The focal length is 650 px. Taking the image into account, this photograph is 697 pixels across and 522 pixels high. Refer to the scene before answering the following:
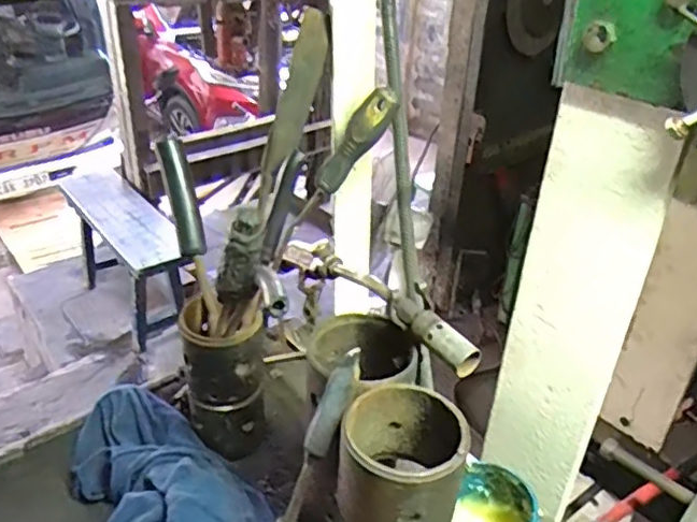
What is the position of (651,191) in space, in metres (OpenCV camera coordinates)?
(0.276, -0.063, 0.590)

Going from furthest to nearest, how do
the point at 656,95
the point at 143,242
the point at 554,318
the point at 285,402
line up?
the point at 143,242
the point at 285,402
the point at 554,318
the point at 656,95

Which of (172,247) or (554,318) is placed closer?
(554,318)

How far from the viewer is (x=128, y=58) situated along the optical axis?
97.60 inches

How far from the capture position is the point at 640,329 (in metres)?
0.970

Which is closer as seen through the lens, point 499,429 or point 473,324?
point 499,429

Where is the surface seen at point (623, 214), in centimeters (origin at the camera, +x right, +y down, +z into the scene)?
(26.5, -4.5, 62.5)

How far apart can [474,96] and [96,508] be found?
159.7cm

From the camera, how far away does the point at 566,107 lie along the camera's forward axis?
624 millimetres

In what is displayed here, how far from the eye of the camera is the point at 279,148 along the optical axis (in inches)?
22.93

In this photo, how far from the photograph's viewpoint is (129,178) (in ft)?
9.190

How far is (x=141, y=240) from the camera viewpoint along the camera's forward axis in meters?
2.249

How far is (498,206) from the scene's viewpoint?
2213 millimetres

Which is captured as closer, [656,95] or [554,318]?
[656,95]

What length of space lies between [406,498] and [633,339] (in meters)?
0.688

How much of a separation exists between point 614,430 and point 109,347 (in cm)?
195.8

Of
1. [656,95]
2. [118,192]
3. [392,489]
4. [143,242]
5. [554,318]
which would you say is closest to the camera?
[392,489]

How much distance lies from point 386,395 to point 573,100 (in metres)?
0.340

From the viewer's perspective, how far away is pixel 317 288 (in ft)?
2.258

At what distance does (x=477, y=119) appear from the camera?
196.9 cm

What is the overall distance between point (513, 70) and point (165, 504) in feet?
5.804

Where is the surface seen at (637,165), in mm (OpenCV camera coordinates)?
(266, -88, 596)

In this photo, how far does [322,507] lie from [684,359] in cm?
62.9
